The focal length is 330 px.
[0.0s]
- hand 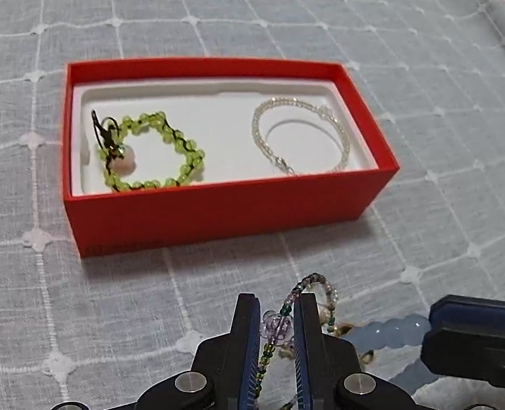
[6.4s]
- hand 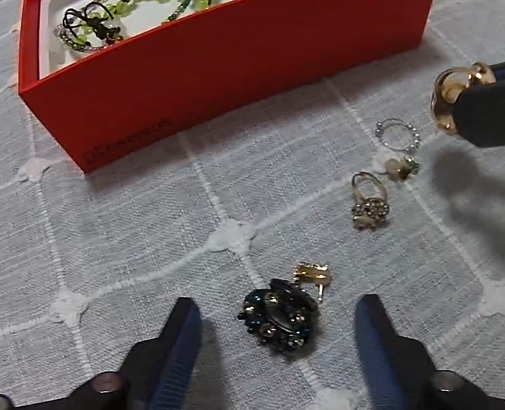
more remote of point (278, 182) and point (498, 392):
Point (278, 182).
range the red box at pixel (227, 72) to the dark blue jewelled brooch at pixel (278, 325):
3.8in.
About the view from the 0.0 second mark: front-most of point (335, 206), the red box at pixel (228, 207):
The red box at pixel (228, 207).
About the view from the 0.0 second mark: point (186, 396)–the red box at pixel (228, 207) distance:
5.0in.
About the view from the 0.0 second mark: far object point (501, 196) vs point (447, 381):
Point (501, 196).
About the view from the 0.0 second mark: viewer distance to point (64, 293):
7.2in.
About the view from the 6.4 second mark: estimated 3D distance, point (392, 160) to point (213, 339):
3.8in.
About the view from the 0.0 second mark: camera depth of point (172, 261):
8.3in.
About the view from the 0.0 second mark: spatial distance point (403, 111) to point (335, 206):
6.5in.
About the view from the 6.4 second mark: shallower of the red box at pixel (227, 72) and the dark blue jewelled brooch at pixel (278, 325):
The dark blue jewelled brooch.
